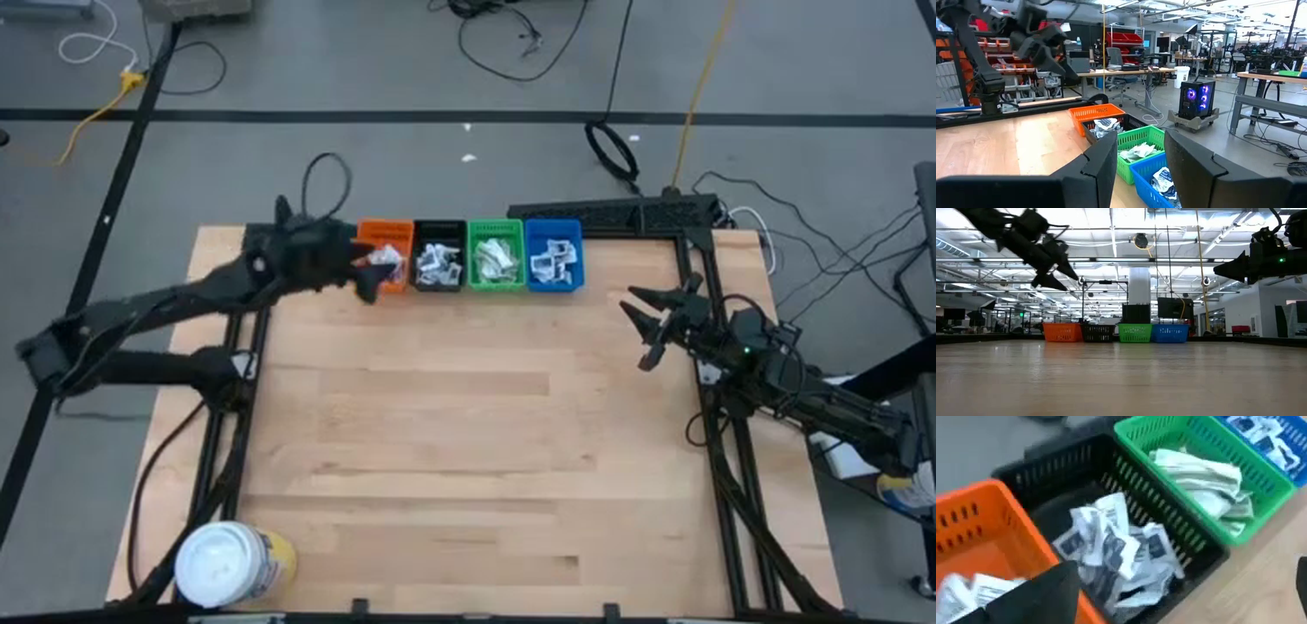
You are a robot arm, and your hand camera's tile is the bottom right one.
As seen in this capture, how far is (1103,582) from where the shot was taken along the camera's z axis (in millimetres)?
255

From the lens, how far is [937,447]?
1.35 meters

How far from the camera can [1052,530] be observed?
1.011 ft

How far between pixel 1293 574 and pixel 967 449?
4.280 feet

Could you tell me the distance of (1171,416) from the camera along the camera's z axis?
0.37 meters

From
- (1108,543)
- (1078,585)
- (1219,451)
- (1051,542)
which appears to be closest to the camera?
(1078,585)

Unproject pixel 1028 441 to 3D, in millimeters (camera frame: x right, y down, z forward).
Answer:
(-364, -314, 1471)

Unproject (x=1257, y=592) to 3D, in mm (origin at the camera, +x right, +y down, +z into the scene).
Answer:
(124, 65, 324)

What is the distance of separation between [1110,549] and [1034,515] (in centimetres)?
9.7

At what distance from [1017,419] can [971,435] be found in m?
0.20

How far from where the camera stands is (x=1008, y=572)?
277 mm

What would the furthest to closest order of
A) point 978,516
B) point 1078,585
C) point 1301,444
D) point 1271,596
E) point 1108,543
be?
point 1301,444 > point 1271,596 > point 978,516 > point 1108,543 > point 1078,585

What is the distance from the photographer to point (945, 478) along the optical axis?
1291 millimetres

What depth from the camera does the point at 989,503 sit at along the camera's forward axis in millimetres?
262

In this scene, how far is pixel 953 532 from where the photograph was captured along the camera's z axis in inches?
10.24

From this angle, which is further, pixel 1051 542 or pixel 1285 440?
pixel 1285 440

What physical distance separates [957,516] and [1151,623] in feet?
0.48

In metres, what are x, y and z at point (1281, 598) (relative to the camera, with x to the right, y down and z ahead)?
(0.147, 0.072, 0.325)

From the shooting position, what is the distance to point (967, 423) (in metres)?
1.45

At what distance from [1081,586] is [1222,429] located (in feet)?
0.75

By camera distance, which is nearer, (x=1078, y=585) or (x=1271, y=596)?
(x=1078, y=585)

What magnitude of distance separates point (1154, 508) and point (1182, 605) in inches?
3.29

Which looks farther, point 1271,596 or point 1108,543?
point 1271,596
